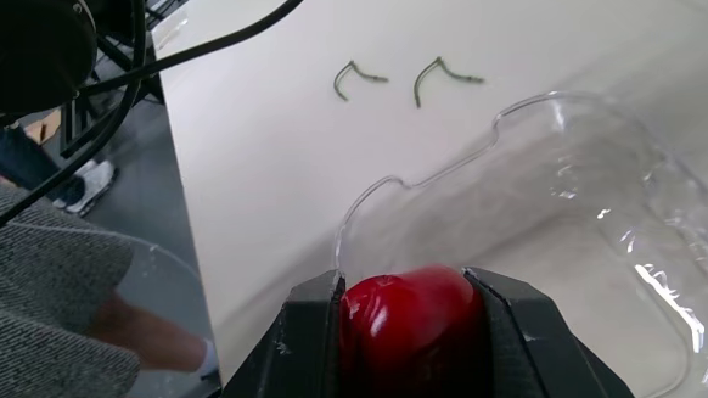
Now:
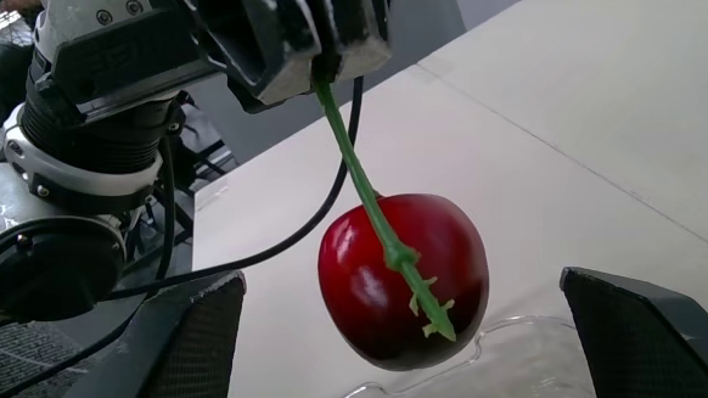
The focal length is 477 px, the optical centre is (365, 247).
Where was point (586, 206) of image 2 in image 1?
out of view
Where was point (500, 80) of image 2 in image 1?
out of view
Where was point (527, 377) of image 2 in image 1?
[534, 169]
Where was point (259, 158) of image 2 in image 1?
out of view
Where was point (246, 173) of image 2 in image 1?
[206, 1]
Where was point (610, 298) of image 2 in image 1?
on the gripper
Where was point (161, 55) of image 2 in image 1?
out of view
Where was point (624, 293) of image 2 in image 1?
on the gripper
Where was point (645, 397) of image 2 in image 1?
on the gripper
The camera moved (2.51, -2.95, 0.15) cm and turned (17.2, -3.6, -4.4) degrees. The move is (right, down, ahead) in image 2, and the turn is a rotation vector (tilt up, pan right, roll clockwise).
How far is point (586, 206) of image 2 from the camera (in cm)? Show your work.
In image 1: out of view, so can't triangulate
Estimated depth ≈ 35.2 cm
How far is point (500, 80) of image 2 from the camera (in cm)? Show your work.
In image 1: out of view, so can't triangulate
Estimated depth ≈ 54.6 cm
